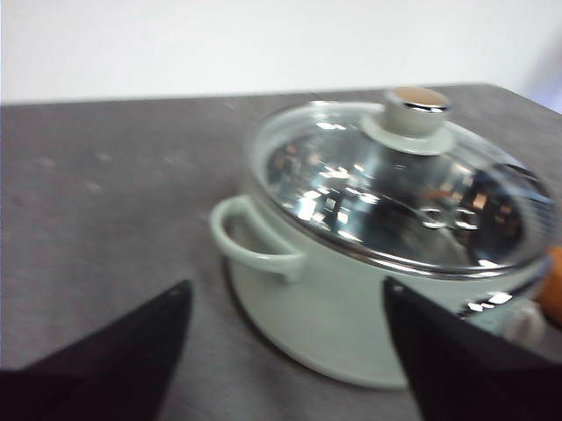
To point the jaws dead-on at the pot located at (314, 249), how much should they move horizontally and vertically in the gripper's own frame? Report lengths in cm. Move 1.6 cm to the right and 3.3 cm down.
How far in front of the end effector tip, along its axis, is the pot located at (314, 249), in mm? About 99 mm.
